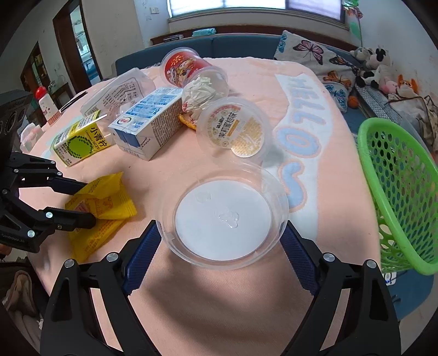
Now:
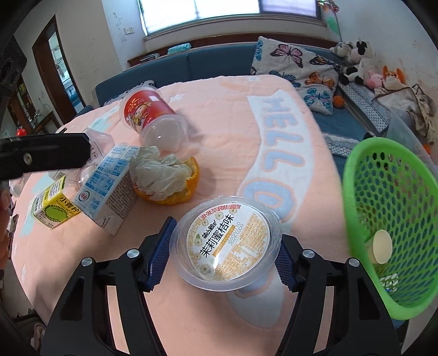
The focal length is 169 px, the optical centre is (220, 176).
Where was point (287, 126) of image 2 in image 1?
[310, 98]
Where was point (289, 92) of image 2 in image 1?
[311, 77]
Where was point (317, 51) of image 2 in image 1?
[338, 51]
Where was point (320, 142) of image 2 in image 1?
[338, 113]
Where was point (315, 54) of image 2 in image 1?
[336, 54]
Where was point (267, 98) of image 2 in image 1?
[293, 78]
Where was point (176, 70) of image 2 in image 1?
[199, 52]
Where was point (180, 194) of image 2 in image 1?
hidden
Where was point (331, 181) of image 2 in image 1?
[347, 139]
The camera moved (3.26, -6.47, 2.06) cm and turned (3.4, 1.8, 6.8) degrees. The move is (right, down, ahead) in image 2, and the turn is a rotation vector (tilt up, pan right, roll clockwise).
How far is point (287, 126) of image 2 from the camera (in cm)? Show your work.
Match in image 1: (310, 98)
Lens distortion: too large to triangulate
Depth by eye ≈ 24.1 cm
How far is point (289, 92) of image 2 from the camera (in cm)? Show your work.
Match in image 1: (311, 77)
Lens distortion: too large to triangulate
Depth by eye ≈ 32.1 cm
